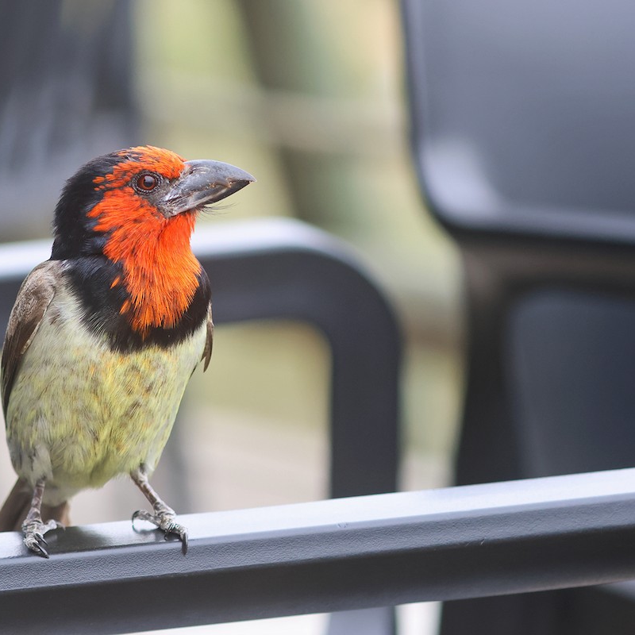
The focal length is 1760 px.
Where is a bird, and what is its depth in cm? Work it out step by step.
Location: (109, 337)
Edges: (43, 554), (163, 148)
Apparent size = √((163 - 43)² + (554 - 148)²) = 423 px
True size ≈ 14.5 cm
Depth = focal length × true size / apparent size = 1760 × 14.5 / 423 = 60.3 cm
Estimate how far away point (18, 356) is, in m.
0.636
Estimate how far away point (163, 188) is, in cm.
58.2
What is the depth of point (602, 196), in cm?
89.0
